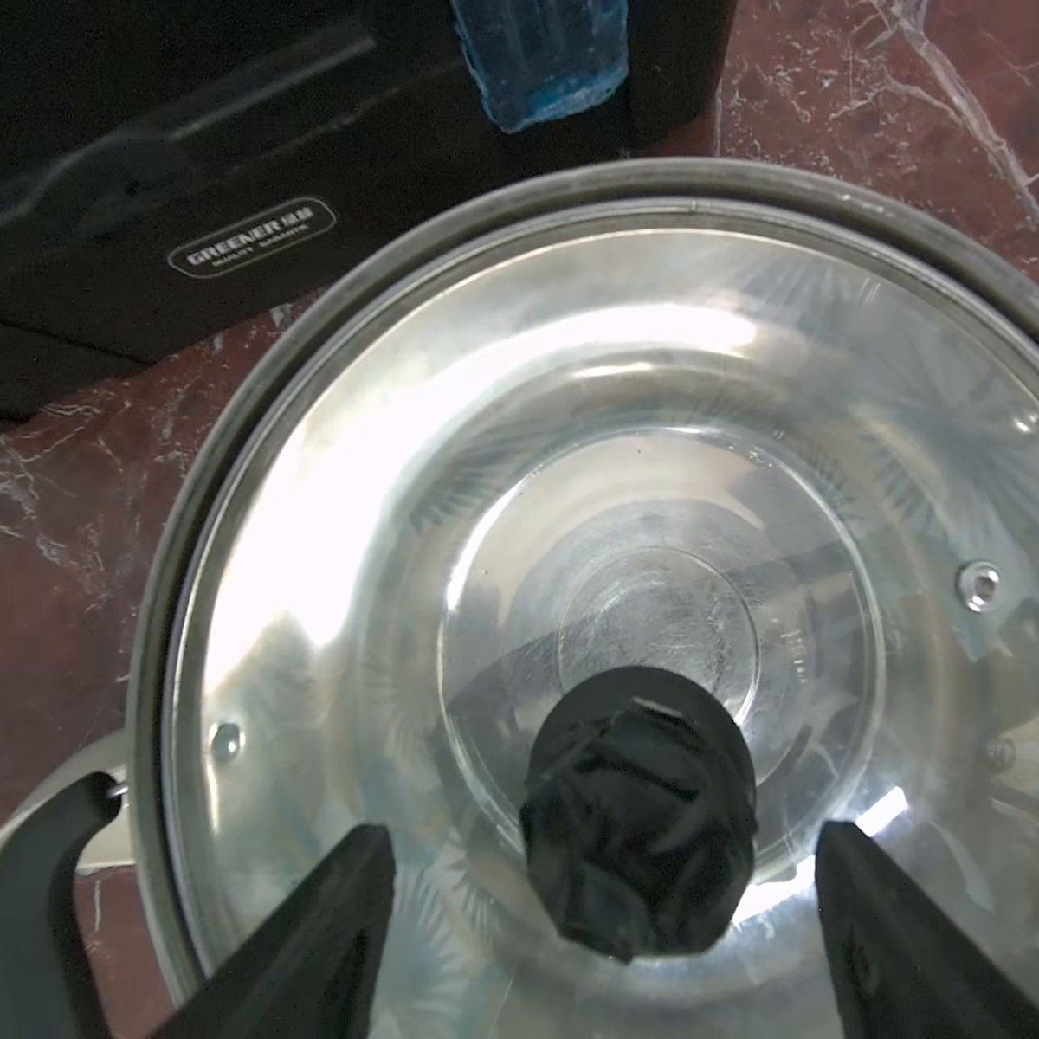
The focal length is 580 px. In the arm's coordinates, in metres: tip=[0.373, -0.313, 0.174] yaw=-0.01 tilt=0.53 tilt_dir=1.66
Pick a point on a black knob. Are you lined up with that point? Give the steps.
Black knob: pixel (617, 781)
Going straight down, the gripper lands at: (624, 664)
Gap right in the image ≈ 0.002 m
Gap up in the image ≈ 0.011 m, after correcting for the viewing angle (in raw pixels, the point is below the landing spot)
Image right, in the arm's axes = (cos(yaw), sin(yaw)) = (cos(-0.01), sin(-0.01)) = (1.000, -0.010)
Image up, in the arm's axes = (-sin(yaw), cos(yaw)) = (0.010, 1.000)
Move = gap right · image right + gap up · image up = 0.002 · (1.000, -0.010) + 0.011 · (0.010, 1.000) = (0.002, 0.011) m
Goal = tip + move = (0.373, -0.313) + (0.002, 0.011) = (0.375, -0.302) m
Length of the move = √(0.002² + 0.011²) = 0.011 m
Lined up (within 0.02 m)? 0.011 < 0.02, so yes
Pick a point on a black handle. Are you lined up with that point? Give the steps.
Black handle: pixel (29, 961)
Going straight down, the gripper lands at: (624, 664)
Gap right in the image ≈ -0.144 m
Gap up in the image ≈ -0.047 m
Image right, in the arm's axes = (cos(yaw), sin(yaw)) = (cos(-0.01), sin(-0.01)) = (1.000, -0.010)
Image up, in the arm's axes = (-sin(yaw), cos(yaw)) = (0.010, 1.000)
Move = gap right · image right + gap up · image up = -0.144 · (1.000, -0.010) + (-0.047) · (0.010, 1.000) = (-0.144, -0.046) m
Goal = tip + move = (0.373, -0.313) + (-0.144, -0.046) = (0.229, -0.359) m
Length of the move = √((-0.144)² + (-0.046)²) = 0.151 m
Lined up (within 0.02 m)? 0.151 ≥ 0.02, so no
